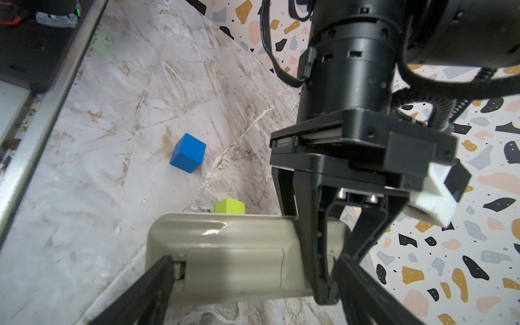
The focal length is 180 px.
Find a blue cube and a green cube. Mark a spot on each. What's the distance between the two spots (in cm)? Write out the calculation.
Blue cube: pixel (190, 148), depth ≈ 22.1 cm
Green cube: pixel (230, 207), depth ≈ 22.8 cm
Difference in the image plane ≈ 8.3 cm
Depth difference = 22.8 − 22.1 = 0.7 cm
Distance = √(difference in the image plane² + depth difference²) = √(8.3² + 0.7²) = 8.3 cm
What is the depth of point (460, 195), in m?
0.133
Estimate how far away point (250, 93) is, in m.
0.438
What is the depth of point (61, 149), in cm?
16.3
